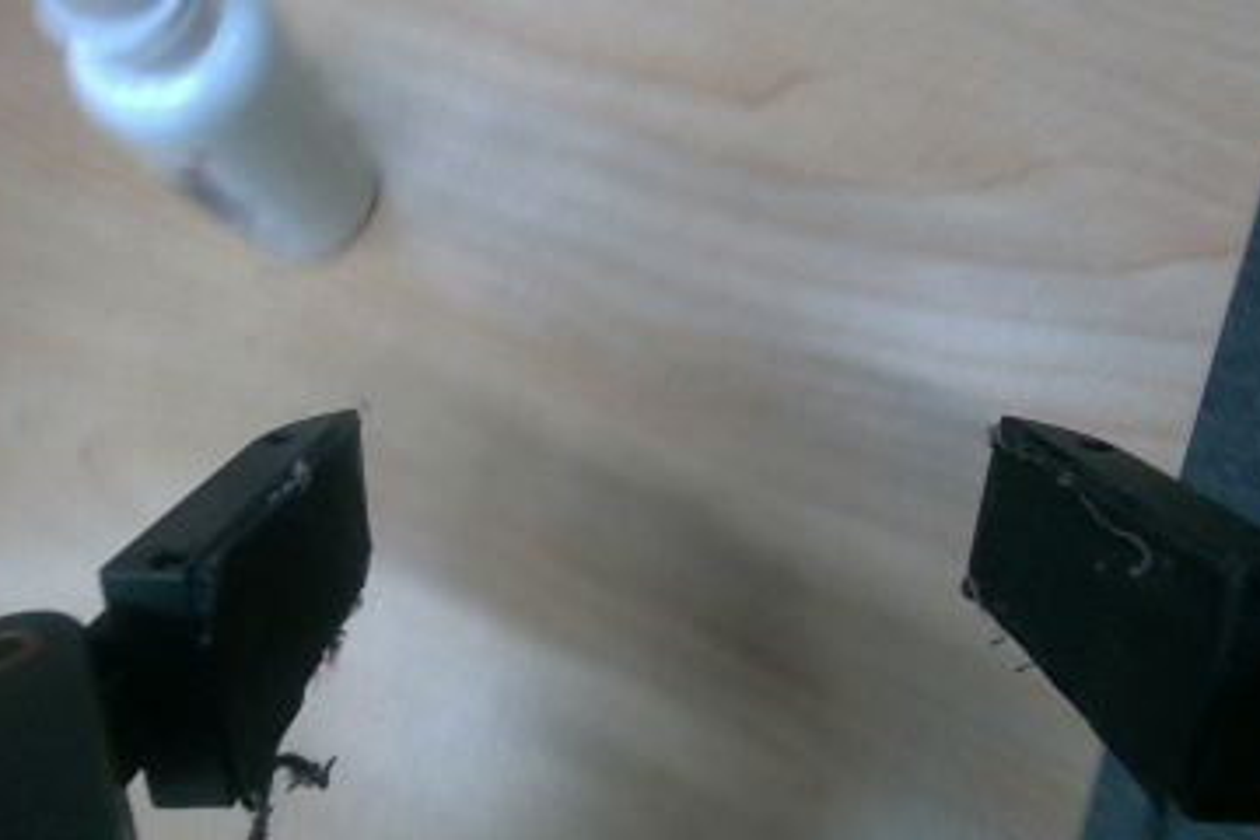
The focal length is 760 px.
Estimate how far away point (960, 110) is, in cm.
16.0
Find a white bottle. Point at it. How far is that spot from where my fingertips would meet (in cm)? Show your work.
Where the fingertips would meet: pixel (654, 463), depth ≈ 11.2 cm
White bottle: pixel (190, 82), depth ≈ 10.6 cm
Ahead = object depth - fingertip depth = 10.6 - 11.2 = -0.6 cm
Right of the fingertips ≈ -6.6 cm
Down from the fingertips ≈ -5.4 cm
Distance = √(ahead² + right² + down²) = √((-0.6)² + (-6.6)² + (-5.4)²) = 8.5 cm
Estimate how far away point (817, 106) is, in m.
0.161
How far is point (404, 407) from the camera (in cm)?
15.1
